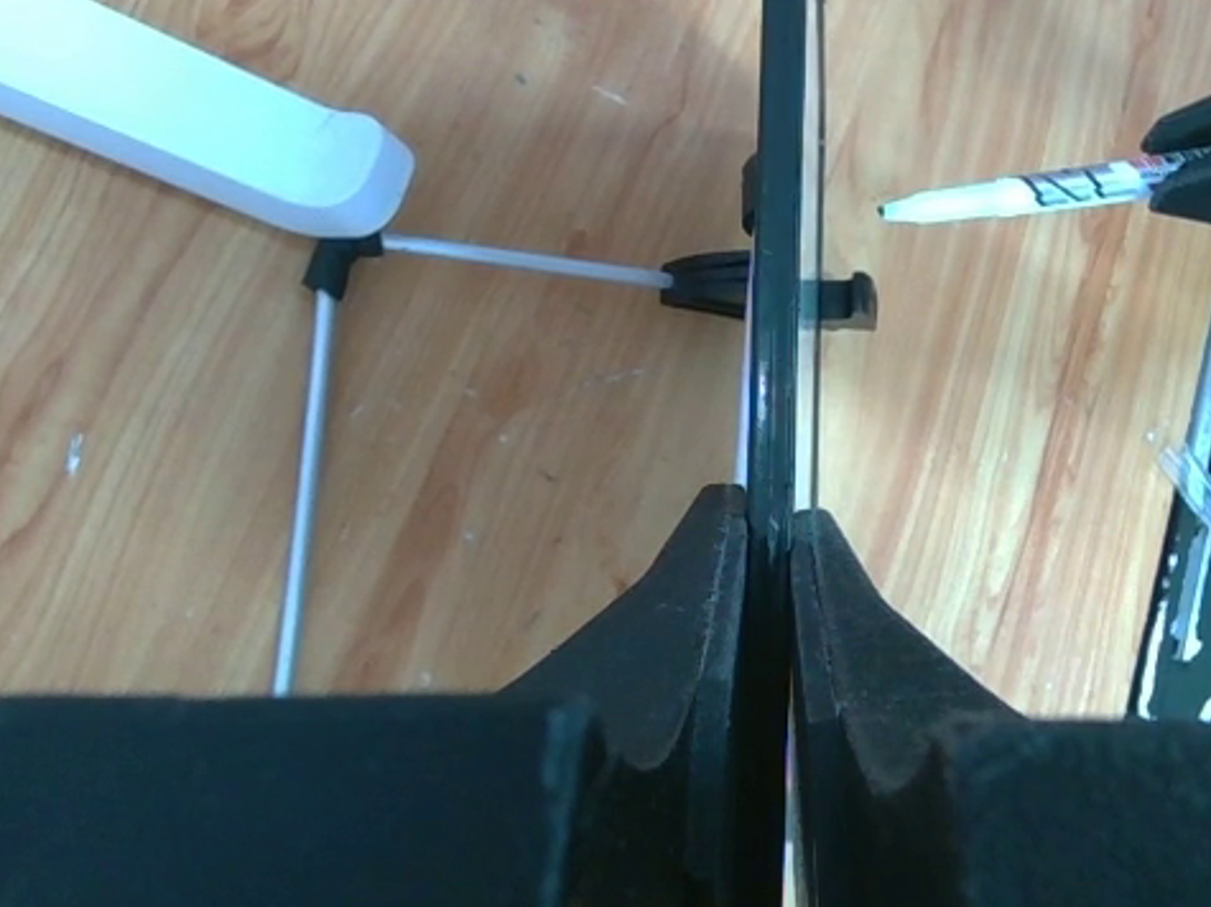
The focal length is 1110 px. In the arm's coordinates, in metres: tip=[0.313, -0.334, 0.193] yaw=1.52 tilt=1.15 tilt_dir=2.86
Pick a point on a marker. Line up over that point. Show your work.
Marker: at (1107, 182)
Where the gripper would land: (477, 570)
Gap right in the image ≈ 0.121 m
Gap up in the image ≈ 0.095 m
Image right, in the arm's axes = (cos(yaw), sin(yaw)) = (cos(1.52), sin(1.52)) = (0.051, 0.999)
Image up, in the arm's axes = (-sin(yaw), cos(yaw)) = (-0.999, 0.051)
Move = gap right × image right + gap up × image up = 0.121 × (0.051, 0.999) + 0.095 × (-0.999, 0.051) = (-0.089, 0.126) m
Goal = tip + move = (0.313, -0.334) + (-0.089, 0.126) = (0.224, -0.208) m
Length of the move = √((-0.089)² + 0.126²) = 0.154 m
Lined up before moving (within 0.02 m)? 0.154 ≥ 0.02, so no
